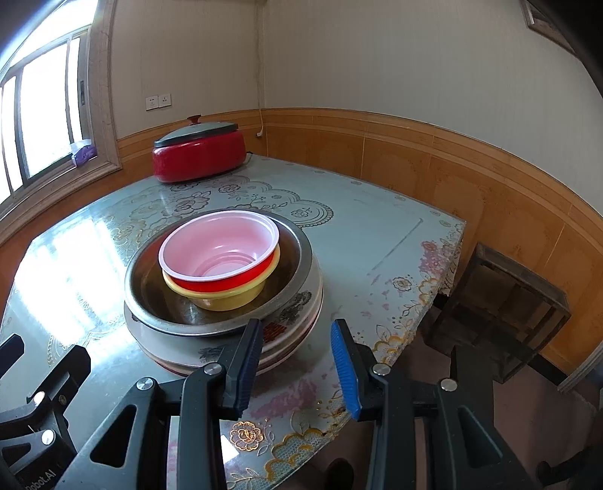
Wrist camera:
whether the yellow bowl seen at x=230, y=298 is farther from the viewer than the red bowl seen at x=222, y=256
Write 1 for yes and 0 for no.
0
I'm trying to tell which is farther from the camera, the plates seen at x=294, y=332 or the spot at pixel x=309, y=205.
The spot at pixel x=309, y=205 is further away.
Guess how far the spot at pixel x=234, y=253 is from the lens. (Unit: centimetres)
It's roughly 24.2 cm from the lens.
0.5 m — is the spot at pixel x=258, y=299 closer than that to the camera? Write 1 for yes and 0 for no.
1
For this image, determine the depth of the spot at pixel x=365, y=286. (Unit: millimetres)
About 271 mm from the camera.
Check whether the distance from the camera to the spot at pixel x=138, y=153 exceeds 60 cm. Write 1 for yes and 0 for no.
1
